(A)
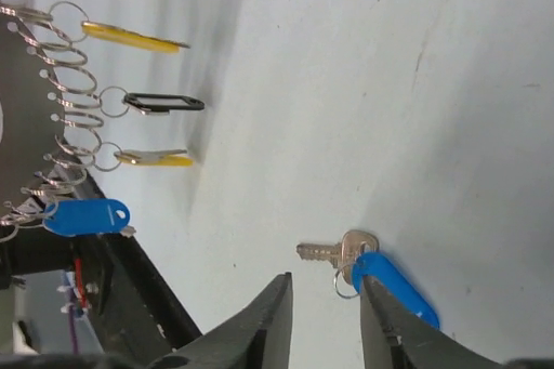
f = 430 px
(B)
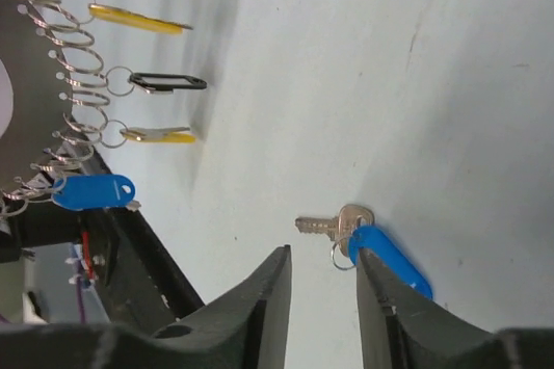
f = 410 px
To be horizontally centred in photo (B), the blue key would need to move right.
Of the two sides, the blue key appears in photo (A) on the left.
